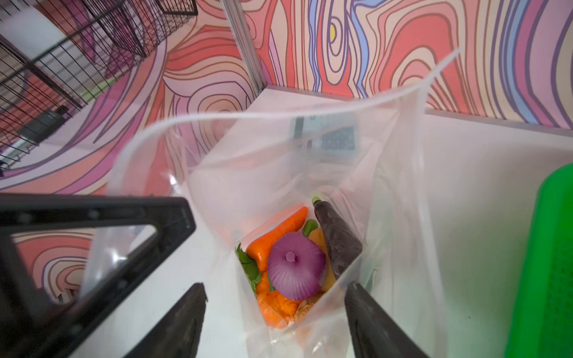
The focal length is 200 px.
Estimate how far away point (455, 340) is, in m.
0.232
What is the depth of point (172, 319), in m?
0.070
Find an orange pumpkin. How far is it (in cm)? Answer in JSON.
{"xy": [272, 306], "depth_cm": 26.2}
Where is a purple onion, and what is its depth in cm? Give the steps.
Location: (294, 266)
Opposite edges: (275, 289), (316, 245)
Span in the image = sqrt((316 - 275)^2 + (289 - 245)^2) = 60 px
Physical span: about 6.8 cm
Distance = focal length * physical span / span in the image = 200 * 6.8 / 60 = 22.7 cm
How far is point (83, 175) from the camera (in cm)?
41.9
